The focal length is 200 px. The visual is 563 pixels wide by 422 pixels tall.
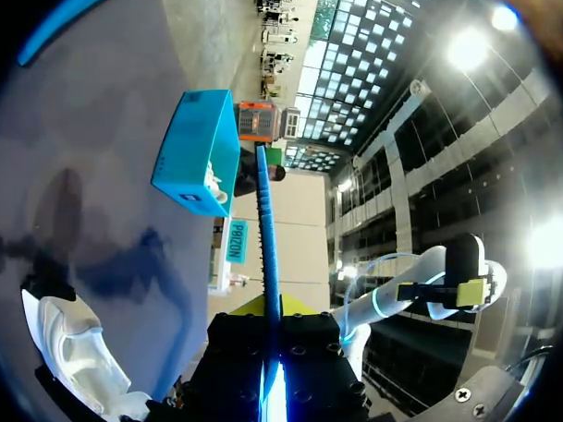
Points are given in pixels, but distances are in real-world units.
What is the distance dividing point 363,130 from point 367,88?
206.2 cm

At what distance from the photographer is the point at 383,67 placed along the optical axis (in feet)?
15.829

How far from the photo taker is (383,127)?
269.13 inches

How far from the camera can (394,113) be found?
6083mm

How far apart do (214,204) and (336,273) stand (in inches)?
304.88

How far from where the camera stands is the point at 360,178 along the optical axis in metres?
7.632

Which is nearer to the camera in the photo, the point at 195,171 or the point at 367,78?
the point at 195,171

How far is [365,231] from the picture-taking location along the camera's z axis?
22.959 feet

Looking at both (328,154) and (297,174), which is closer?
(297,174)

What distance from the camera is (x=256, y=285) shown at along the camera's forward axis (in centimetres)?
210.8

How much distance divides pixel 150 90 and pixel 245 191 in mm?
1950

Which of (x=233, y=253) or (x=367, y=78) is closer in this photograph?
(x=233, y=253)

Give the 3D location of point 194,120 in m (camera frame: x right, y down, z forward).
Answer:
(-0.217, -0.232, 0.423)

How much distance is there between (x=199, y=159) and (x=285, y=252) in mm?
2087

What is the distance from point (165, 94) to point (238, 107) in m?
3.373

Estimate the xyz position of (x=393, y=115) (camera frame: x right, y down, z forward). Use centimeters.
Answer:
(442.0, -379.7, 613.7)

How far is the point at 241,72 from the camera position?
391.9 centimetres

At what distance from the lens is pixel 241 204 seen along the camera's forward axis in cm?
254.9

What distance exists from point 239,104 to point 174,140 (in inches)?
134.19

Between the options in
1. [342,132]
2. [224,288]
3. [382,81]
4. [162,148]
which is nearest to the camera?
[162,148]

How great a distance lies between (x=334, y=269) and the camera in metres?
7.600

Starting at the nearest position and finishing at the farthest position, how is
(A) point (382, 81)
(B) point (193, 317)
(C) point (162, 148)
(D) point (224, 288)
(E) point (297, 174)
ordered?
(C) point (162, 148)
(B) point (193, 317)
(D) point (224, 288)
(E) point (297, 174)
(A) point (382, 81)

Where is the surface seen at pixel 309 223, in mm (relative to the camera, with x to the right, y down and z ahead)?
(374, 173, 2612)
